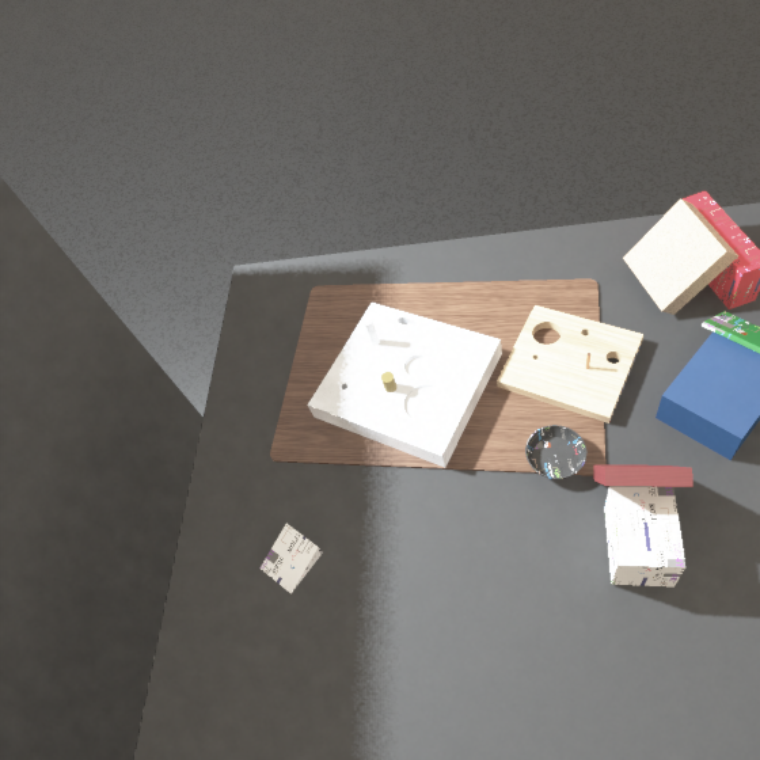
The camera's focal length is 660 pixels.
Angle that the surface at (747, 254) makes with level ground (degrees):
0
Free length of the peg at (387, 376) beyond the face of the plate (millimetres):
22
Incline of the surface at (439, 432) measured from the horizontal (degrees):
0
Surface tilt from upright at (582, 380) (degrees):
90
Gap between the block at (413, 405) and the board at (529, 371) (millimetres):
13
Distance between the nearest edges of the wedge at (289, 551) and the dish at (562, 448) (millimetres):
237
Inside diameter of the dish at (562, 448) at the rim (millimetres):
60
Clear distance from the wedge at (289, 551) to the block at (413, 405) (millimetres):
131
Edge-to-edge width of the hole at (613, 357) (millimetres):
17
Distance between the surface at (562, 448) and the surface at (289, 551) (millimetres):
312
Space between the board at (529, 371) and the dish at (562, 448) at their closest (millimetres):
31
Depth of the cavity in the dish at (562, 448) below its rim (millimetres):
13
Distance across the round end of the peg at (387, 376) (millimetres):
15
